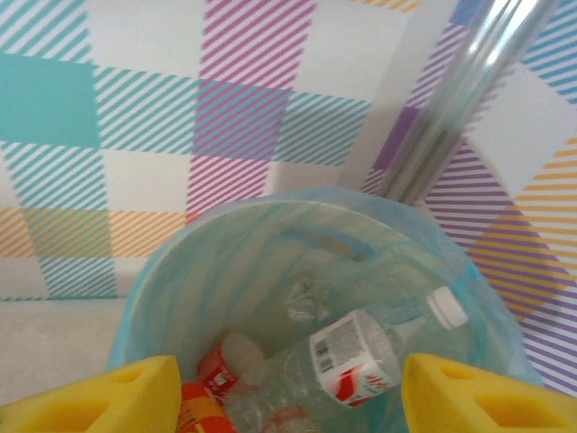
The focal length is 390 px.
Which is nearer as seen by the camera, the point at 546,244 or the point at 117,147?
the point at 546,244

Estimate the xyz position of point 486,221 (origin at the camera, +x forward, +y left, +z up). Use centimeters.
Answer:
(38.6, -19.5, -0.5)

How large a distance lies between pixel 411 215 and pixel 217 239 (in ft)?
0.541

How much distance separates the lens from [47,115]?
0.350 m

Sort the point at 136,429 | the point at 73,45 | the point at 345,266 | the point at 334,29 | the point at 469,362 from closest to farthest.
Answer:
the point at 136,429 → the point at 469,362 → the point at 73,45 → the point at 334,29 → the point at 345,266

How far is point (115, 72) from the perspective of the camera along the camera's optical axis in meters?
0.334

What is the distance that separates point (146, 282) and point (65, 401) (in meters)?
0.185

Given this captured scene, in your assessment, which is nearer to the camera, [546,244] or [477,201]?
[546,244]

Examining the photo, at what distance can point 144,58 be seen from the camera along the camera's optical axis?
13.00 inches

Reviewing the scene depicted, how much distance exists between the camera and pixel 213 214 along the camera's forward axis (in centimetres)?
29.9

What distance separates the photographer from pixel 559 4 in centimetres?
32.1

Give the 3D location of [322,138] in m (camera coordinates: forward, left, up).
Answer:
(0.431, -0.037, 0.085)

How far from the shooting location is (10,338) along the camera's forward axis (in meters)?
0.479

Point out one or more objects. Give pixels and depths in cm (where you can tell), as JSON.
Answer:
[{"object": "metal post", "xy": [469, 86], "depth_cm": 38.6}, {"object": "bag", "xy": [220, 276]}]

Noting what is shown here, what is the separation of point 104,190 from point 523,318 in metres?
0.432

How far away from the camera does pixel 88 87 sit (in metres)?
0.339

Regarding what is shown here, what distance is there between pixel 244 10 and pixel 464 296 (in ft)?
0.936

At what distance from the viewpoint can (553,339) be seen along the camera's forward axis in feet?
1.035
